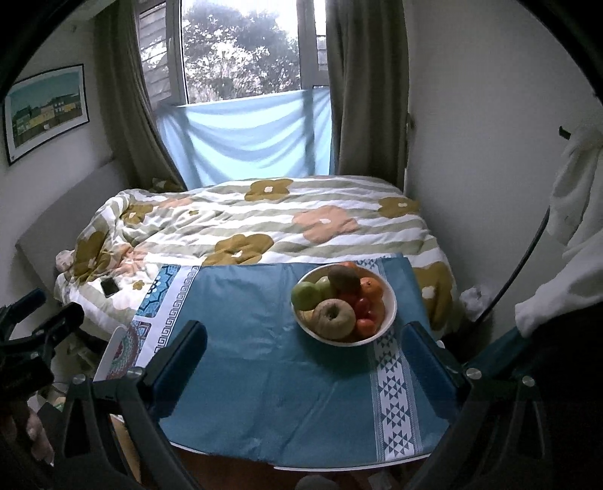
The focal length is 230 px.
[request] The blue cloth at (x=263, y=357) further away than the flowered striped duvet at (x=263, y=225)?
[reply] No
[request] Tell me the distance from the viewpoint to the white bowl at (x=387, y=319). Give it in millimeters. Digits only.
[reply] 387
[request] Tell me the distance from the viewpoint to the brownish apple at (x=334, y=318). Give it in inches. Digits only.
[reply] 14.2
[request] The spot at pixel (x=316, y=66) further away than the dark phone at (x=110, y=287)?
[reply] Yes
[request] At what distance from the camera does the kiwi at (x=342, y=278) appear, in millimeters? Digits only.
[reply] 401
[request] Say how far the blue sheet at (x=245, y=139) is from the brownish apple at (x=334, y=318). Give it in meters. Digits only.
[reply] 1.545
